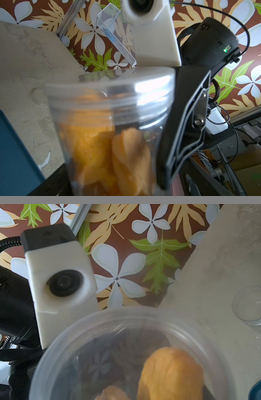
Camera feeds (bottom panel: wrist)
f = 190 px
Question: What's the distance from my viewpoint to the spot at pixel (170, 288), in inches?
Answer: Approximately 28 in.

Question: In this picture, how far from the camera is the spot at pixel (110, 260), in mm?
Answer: Approximately 661 mm.

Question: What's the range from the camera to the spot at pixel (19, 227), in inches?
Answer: Approximately 21 in.

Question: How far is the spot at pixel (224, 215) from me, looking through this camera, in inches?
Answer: Approximately 24 in.

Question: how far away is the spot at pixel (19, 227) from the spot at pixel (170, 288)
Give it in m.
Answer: Approximately 0.54 m.

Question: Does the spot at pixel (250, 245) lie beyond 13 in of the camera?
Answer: Yep.

